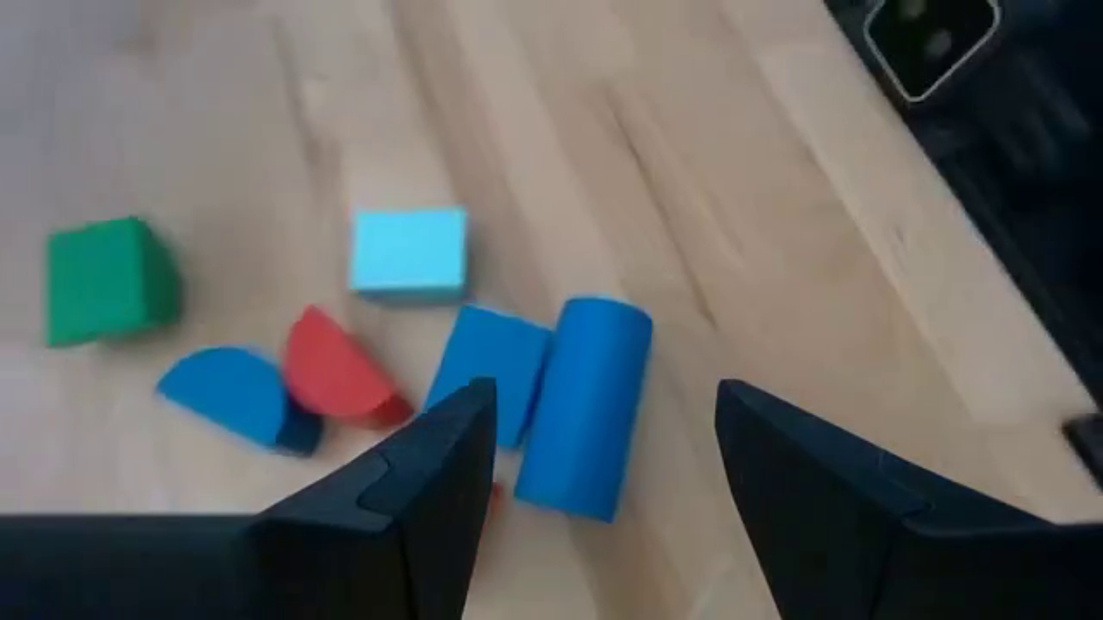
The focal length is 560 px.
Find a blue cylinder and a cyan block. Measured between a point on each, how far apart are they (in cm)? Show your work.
Blue cylinder: pixel (583, 419), depth: about 15.4 cm
Cyan block: pixel (407, 257), depth: about 18.0 cm
Gap in the image plane: about 7.3 cm
Depth gap = 18.0 - 15.4 = 2.6 cm
Total distance = sqrt(gap in the image plane^2 + depth gap^2) = sqrt(7.3^2 + 2.6^2) = 7.7 cm
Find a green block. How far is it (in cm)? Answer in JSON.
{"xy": [112, 290], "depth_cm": 17.0}
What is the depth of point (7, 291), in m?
0.191
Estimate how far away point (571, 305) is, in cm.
17.1
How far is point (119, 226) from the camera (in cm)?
17.7
